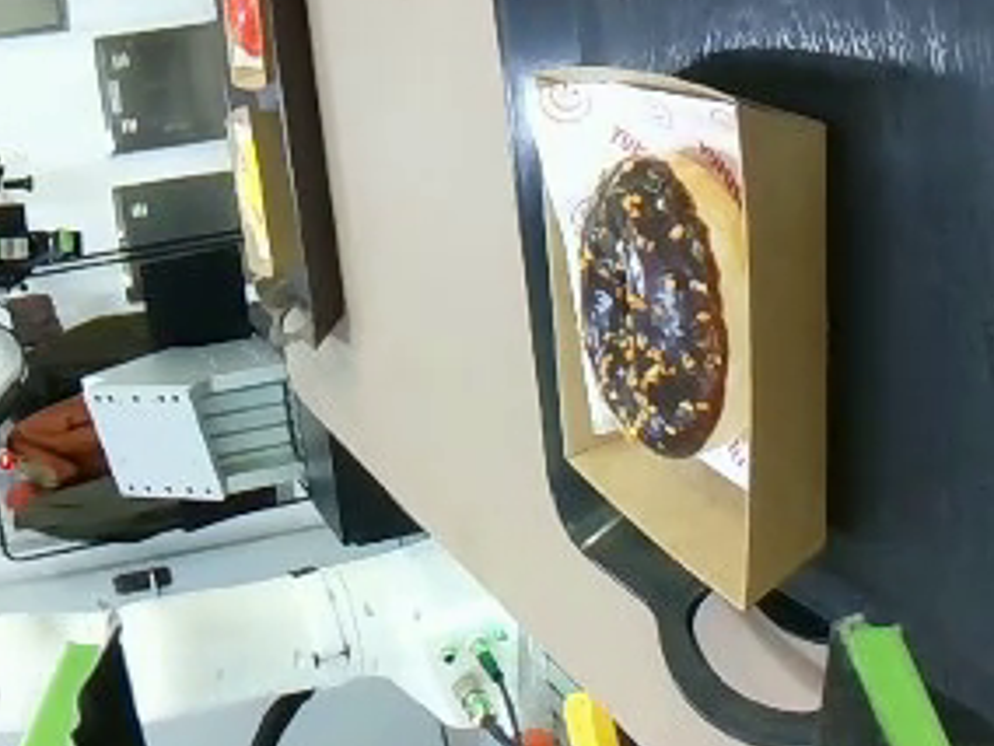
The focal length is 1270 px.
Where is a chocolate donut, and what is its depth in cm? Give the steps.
Location: (652, 306)
Endpoints: (652, 155), (652, 450)
Apparent size = 450 − 155 = 295 px
Physical size ≈ 9.2 cm
Depth = focal length × physical size ÷ apparent size = 1270 × 9.2 ÷ 295 = 39.6 cm
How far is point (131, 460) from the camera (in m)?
2.302
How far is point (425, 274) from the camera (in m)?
0.742
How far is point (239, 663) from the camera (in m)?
1.095
